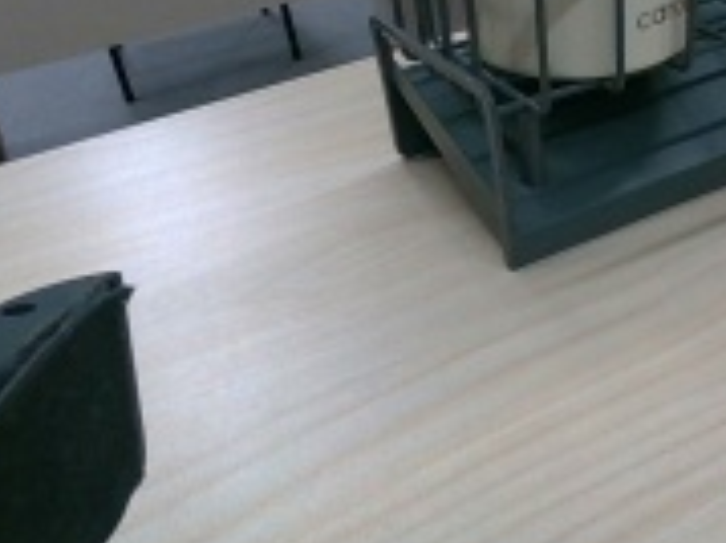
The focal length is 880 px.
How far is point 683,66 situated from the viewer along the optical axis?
281 mm

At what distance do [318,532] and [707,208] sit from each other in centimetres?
17.2

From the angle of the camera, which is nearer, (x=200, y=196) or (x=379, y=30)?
(x=379, y=30)

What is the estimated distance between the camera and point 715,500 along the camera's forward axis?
0.635 feet

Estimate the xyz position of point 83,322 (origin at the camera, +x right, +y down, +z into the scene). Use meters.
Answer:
(-0.026, 0.005, 0.086)

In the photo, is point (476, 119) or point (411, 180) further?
point (411, 180)

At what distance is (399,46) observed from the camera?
12.23 inches

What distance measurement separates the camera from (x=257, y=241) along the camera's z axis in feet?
1.058

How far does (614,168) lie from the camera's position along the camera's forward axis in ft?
0.948

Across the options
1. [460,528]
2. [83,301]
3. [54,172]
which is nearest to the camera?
[83,301]

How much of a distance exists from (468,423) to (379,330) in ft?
0.163

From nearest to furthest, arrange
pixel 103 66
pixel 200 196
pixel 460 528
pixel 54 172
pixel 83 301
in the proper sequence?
pixel 83 301 → pixel 460 528 → pixel 200 196 → pixel 54 172 → pixel 103 66

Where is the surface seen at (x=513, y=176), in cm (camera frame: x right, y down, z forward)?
(5.0, -3.2, 28.9)

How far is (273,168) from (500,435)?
18.4 centimetres

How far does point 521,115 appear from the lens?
28.1cm

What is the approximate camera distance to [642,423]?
21.6 centimetres

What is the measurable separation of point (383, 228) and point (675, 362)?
0.120m

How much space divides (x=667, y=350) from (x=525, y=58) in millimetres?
104

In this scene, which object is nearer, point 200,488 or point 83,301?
point 83,301

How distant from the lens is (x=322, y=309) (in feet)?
0.923

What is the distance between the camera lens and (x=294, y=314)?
283mm

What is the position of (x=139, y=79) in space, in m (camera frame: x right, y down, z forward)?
(-0.546, -0.481, 2.269)
